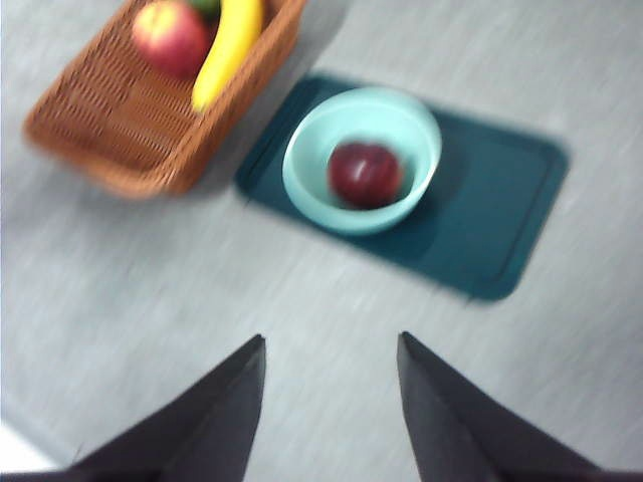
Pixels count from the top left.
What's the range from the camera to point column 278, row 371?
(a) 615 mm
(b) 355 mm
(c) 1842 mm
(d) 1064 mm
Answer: b
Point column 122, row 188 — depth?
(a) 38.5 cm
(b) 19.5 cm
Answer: a
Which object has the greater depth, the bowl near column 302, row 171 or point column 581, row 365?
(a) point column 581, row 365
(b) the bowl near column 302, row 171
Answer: b
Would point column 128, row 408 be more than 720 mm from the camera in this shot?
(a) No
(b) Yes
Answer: a
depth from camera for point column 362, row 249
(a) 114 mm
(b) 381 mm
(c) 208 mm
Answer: b
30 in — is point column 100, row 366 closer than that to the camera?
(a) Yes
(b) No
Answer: a
